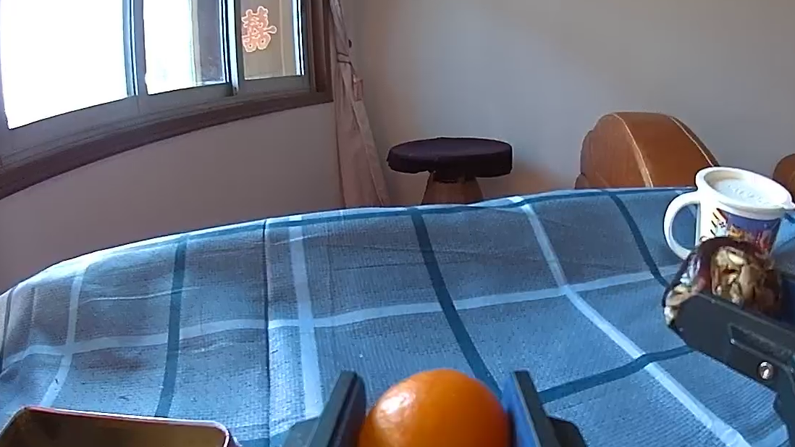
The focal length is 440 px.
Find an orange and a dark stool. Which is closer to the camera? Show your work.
Orange: at (435, 437), depth ≈ 9.5 cm
Dark stool: at (455, 162), depth ≈ 196.7 cm
Comparison: 9.5 < 196.7
Answer: orange
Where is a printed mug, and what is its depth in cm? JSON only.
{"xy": [744, 205], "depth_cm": 30.3}
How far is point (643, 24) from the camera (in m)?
1.912
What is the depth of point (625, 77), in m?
2.064
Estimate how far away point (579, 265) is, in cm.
37.7
